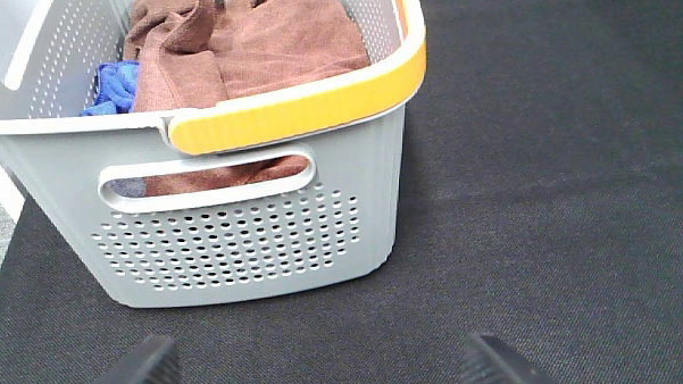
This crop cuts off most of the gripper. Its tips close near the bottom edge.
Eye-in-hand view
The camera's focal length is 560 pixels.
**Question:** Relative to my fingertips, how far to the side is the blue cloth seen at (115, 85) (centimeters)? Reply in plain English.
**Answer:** The off-center distance of the blue cloth seen at (115, 85) from the gripper centerline is 17.0 cm left.

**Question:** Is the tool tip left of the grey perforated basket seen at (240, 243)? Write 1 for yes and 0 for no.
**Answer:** 0

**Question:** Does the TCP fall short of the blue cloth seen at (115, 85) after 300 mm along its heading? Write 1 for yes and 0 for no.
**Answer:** 1

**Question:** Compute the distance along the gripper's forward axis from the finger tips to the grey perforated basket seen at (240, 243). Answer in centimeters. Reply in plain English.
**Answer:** Projected onto the approach axis, the distance from the fingertips to the grey perforated basket seen at (240, 243) comes to 24.2 cm.

